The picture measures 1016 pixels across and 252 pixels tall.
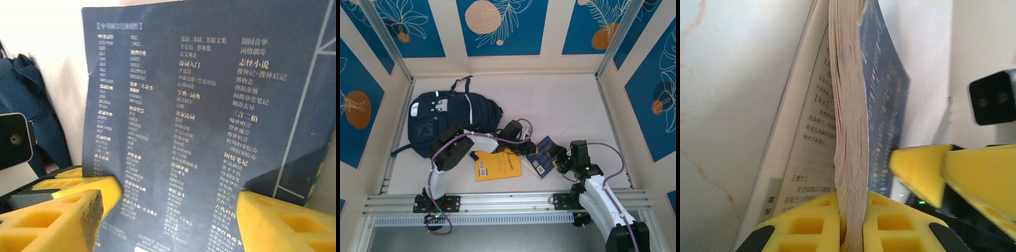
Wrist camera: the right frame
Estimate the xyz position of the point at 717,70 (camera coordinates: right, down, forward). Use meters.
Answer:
(-0.043, -0.018, 0.067)

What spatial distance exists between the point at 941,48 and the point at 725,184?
1.178 feet

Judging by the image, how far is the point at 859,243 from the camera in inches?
2.64

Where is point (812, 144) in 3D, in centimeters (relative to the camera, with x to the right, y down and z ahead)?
(-1.9, 1.0, 11.0)

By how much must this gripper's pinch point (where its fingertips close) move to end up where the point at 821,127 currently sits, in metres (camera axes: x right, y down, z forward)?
(-0.016, -0.034, 0.020)

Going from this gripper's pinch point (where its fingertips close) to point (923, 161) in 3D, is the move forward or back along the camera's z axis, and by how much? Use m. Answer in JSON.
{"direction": "forward", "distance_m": 0.081}

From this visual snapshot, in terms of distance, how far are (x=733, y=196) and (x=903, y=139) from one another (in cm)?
19.1

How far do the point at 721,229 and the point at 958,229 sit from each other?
0.268 metres

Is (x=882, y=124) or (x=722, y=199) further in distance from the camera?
(x=882, y=124)

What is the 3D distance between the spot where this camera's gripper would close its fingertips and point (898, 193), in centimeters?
18.0

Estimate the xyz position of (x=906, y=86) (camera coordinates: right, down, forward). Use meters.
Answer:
(0.055, -0.037, 0.195)

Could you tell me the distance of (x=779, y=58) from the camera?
0.283 ft

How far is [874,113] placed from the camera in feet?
0.467

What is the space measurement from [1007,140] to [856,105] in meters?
0.168

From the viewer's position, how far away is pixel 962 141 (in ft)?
1.862

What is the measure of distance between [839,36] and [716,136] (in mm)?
56

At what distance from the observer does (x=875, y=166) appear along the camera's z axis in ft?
0.506

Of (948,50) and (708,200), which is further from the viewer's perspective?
(948,50)

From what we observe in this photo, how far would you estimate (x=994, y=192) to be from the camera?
92 mm

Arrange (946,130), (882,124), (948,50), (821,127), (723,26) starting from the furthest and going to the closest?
(946,130) → (948,50) → (882,124) → (821,127) → (723,26)

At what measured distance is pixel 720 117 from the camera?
0.230 ft

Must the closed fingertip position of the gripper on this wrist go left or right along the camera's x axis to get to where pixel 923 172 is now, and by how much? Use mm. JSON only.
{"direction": "right", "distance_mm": 62}

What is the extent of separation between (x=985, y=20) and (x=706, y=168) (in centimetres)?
50.5

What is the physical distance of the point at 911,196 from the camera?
0.986 ft

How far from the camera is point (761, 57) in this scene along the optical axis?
7.9 centimetres

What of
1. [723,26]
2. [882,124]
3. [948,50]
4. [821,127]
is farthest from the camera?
[948,50]

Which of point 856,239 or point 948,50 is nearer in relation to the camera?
point 856,239
